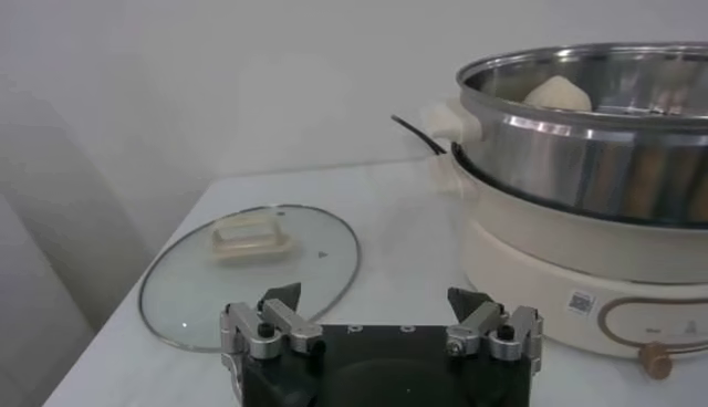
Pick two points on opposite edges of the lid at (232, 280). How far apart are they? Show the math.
Physical span: about 28.3 cm
Opposite edges: (140, 313), (355, 238)
Apparent span = sqrt((355 - 140)^2 + (313 - 238)^2) = 228 px
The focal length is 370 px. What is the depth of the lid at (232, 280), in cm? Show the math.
Distance = focal length * physical span / apparent span = 370 * 28.3 / 228 = 45.9 cm
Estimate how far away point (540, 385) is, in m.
0.315
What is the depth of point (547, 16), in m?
0.585
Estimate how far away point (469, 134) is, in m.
0.304
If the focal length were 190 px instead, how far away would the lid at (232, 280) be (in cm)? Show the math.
Distance = focal length * physical span / apparent span = 190 * 28.3 / 228 = 23.6 cm
